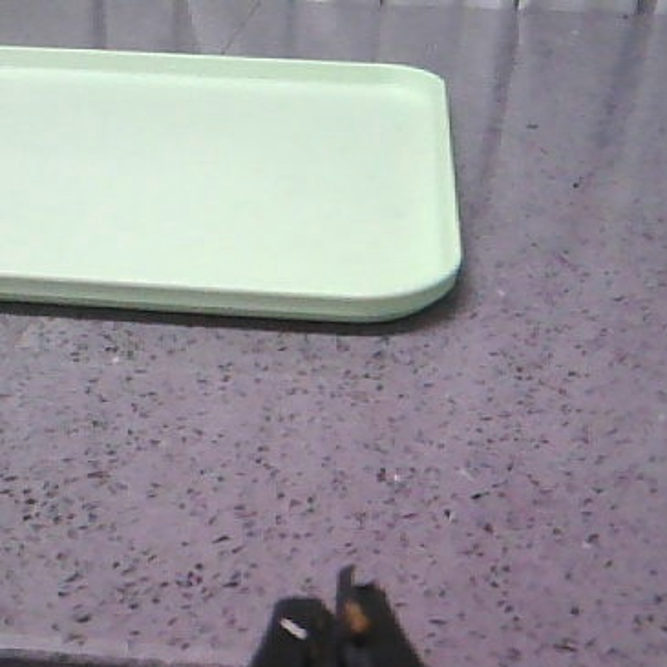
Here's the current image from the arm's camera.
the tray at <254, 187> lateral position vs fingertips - left: 1.2 inches
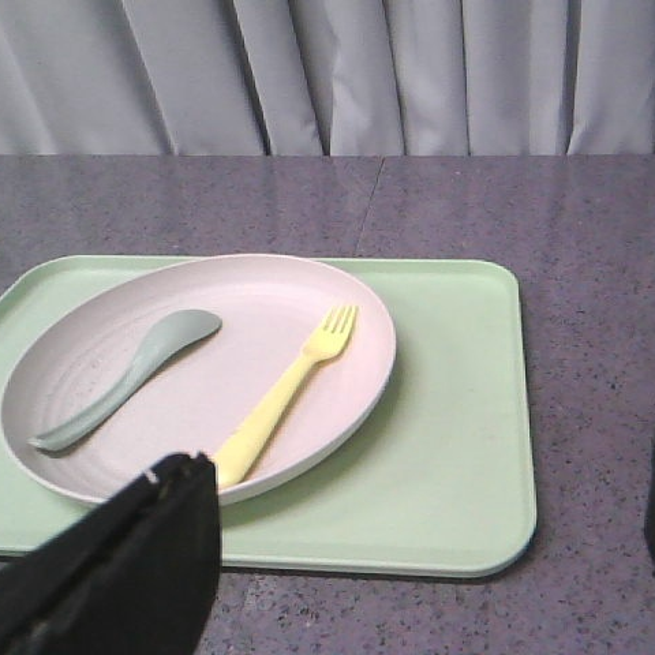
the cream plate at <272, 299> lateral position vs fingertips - left: 4.3 inches
